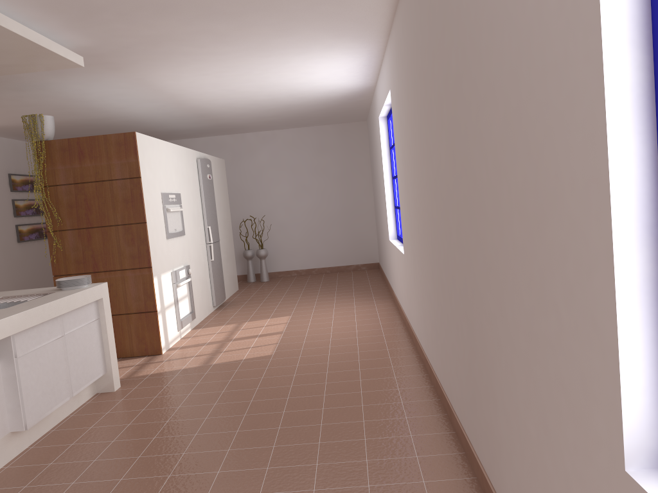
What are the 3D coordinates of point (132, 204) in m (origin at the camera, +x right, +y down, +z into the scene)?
(-1.74, -0.37, 5.03)

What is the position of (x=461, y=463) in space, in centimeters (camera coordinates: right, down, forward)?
(60, 99, 260)

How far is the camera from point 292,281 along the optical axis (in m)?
9.14

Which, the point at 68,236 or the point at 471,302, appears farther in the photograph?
the point at 68,236

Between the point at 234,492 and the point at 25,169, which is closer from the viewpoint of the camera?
the point at 234,492

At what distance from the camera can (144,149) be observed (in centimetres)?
519

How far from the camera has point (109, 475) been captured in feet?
9.20

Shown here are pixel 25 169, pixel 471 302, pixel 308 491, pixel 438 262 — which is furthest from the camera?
pixel 25 169

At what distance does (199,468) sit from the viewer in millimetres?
2795

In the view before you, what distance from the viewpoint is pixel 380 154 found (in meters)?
6.96

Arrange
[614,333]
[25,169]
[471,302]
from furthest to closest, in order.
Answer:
[25,169], [471,302], [614,333]

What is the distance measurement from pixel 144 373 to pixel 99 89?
9.04 feet

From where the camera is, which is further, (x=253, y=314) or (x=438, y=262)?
(x=253, y=314)

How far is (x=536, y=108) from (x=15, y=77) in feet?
15.5

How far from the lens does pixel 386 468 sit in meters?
2.61

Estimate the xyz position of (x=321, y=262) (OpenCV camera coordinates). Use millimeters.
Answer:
(-127, 281, 9776)

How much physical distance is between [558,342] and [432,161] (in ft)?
5.76

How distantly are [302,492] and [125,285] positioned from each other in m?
3.22

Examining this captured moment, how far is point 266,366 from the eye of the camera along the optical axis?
175 inches

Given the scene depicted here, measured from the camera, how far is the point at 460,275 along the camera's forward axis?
2457 mm

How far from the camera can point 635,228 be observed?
1.00m

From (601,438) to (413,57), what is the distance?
103 inches

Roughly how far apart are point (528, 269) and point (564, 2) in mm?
663
